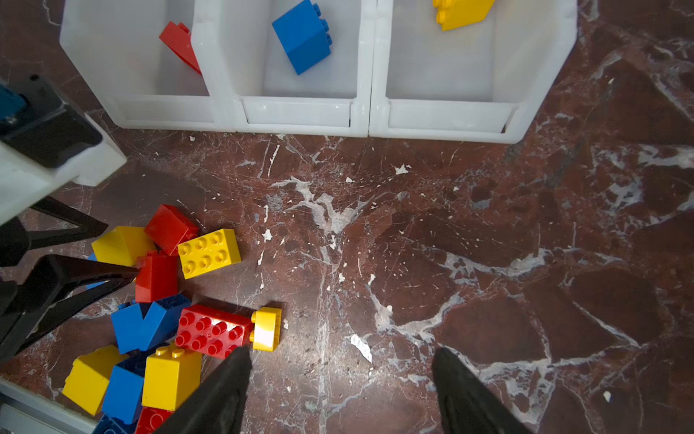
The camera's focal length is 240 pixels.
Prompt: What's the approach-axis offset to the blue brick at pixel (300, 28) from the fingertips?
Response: 19.8 centimetres.

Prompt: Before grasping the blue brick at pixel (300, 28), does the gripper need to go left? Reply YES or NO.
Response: YES.

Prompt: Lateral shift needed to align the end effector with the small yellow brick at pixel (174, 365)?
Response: Left: 14.0 centimetres.

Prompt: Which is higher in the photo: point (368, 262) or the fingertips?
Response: Point (368, 262).

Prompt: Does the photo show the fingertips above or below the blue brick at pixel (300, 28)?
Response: Below.

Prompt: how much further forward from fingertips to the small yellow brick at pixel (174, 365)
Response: 7.5 centimetres.

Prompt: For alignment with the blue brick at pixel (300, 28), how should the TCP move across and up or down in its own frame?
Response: Left: 3.1 centimetres, up: 13.0 centimetres.

